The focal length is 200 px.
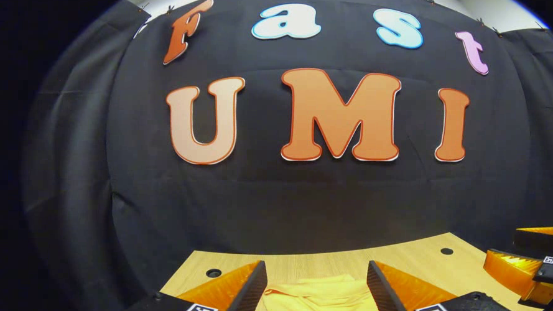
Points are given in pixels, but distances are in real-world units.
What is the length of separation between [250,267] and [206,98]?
605 mm

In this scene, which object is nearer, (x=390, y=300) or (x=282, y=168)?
(x=390, y=300)

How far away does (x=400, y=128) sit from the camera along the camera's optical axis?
53.7cm

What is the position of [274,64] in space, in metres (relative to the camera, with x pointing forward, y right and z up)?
(0.574, -0.021, 0.326)

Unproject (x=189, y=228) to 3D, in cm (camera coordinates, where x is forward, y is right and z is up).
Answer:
(66.0, -34.5, -29.5)

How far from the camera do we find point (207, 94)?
0.60 meters

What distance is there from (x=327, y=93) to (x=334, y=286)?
25.07 inches

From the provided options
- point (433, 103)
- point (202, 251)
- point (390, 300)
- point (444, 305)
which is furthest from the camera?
point (202, 251)

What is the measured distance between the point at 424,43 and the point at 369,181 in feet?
2.21

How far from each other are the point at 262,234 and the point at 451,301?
25.89 inches

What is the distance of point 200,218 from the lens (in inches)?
25.75

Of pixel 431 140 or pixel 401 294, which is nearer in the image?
pixel 401 294

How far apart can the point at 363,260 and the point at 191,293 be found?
2.135ft

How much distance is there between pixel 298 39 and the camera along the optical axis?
562 mm

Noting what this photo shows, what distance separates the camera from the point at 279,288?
0.44 meters

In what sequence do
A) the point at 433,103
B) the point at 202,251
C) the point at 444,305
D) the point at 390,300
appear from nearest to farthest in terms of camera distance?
the point at 444,305 < the point at 390,300 < the point at 433,103 < the point at 202,251

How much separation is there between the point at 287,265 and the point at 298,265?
41 millimetres

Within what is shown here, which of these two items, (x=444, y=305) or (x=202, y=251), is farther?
(x=202, y=251)

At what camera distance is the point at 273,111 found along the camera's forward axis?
58.5cm

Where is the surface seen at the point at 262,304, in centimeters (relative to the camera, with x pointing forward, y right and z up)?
(37.9, -6.1, -42.8)

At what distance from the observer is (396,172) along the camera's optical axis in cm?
55.4

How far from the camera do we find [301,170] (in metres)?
0.59

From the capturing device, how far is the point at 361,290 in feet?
1.24
